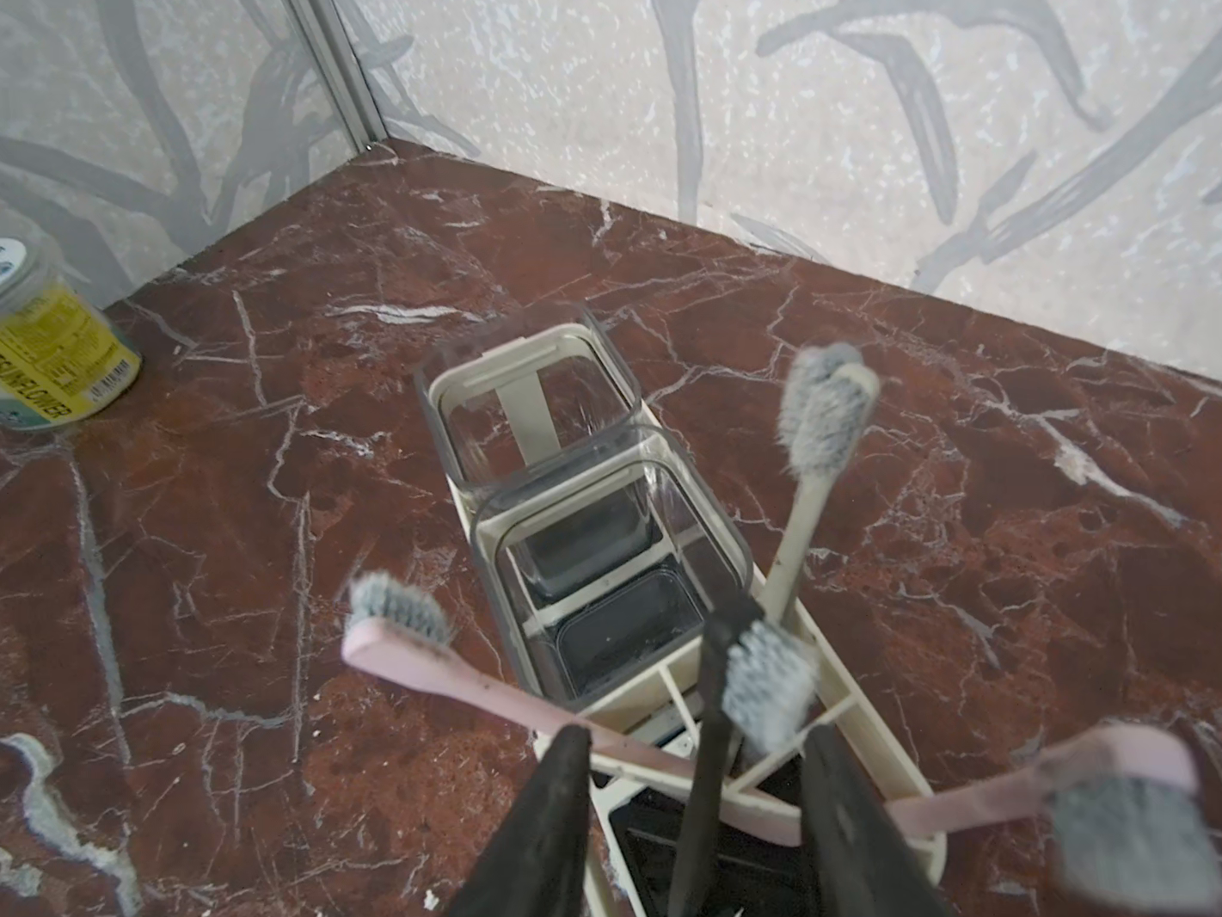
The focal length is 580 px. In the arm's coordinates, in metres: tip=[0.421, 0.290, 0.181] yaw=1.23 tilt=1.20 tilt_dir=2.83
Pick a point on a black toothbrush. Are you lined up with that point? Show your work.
Black toothbrush: pixel (712, 781)
Spot straight below the gripper: (696, 761)
Gap right in the picture ≈ 0.003 m
Gap up in the picture ≈ -0.002 m
Picture right, in the arm's axes = (cos(yaw), sin(yaw)) = (cos(1.23), sin(1.23)) = (0.334, 0.942)
Picture up, in the arm's axes = (-sin(yaw), cos(yaw)) = (-0.942, 0.334)
Move = gap right × picture right + gap up × picture up = 0.003 × (0.334, 0.942) + (-0.002) × (-0.942, 0.334) = (0.003, 0.002) m
New position = tip + move = (0.421, 0.290) + (0.003, 0.002) = (0.424, 0.292) m
Distance to move = √(0.003² + 0.002²) = 0.004 m
Lined up (within 0.02 m)? 0.004 < 0.02, so yes
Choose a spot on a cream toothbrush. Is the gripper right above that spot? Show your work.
Cream toothbrush: pixel (811, 514)
Spot straight below the gripper: (696, 761)
Gap right in the picture ≈ 0.026 m
Gap up in the picture ≈ 0.047 m
Picture right, in the arm's axes = (cos(yaw), sin(yaw)) = (cos(1.23), sin(1.23)) = (0.334, 0.942)
Picture up, in the arm's axes = (-sin(yaw), cos(yaw)) = (-0.942, 0.334)
Move = gap right × picture right + gap up × picture up = 0.026 × (0.334, 0.942) + 0.047 × (-0.942, 0.334) = (-0.036, 0.040) m
New position = tip + move = (0.421, 0.290) + (-0.036, 0.040) = (0.385, 0.330) m
Distance to move = √((-0.036)² + 0.040²) = 0.054 m
Lined up (within 0.02 m)? 0.054 ≥ 0.02, so no
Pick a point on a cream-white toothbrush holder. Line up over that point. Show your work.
Cream-white toothbrush holder: pixel (510, 368)
Spot straight below the gripper: (696, 761)
Gap right in the picture ≈ -0.090 m
Gap up in the picture ≈ 0.167 m
Picture right, in the arm's axes = (cos(yaw), sin(yaw)) = (cos(1.23), sin(1.23)) = (0.334, 0.942)
Picture up, in the arm's axes = (-sin(yaw), cos(yaw)) = (-0.942, 0.334)
Move = gap right × picture right + gap up × picture up = -0.090 × (0.334, 0.942) + 0.167 × (-0.942, 0.334) = (-0.187, -0.029) m
New position = tip + move = (0.421, 0.290) + (-0.187, -0.029) = (0.234, 0.261) m
Distance to move = √((-0.187)² + (-0.029)²) = 0.189 m
Lined up to begin with (within 0.02 m)? 0.189 ≥ 0.02, so no
